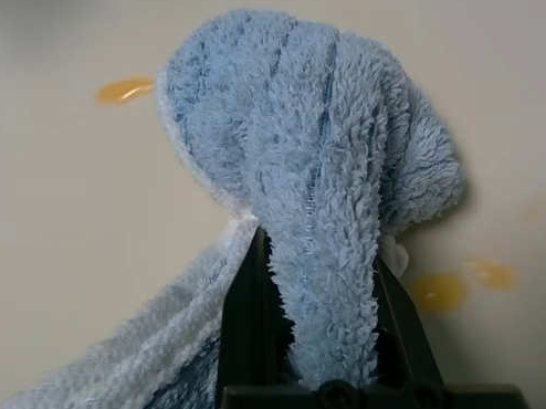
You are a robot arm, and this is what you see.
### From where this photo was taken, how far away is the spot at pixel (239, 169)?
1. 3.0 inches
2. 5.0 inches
2. 5.0 inches

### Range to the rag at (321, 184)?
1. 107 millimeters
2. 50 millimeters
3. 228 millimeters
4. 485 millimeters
1. 107 millimeters

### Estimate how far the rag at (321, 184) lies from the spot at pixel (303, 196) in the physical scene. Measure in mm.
5 millimeters

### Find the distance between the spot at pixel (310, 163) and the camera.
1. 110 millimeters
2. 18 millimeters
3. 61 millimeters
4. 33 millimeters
1. 110 millimeters

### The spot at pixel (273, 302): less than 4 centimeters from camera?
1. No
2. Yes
1. No

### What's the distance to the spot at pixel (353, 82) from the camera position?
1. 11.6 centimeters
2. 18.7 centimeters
1. 11.6 centimeters

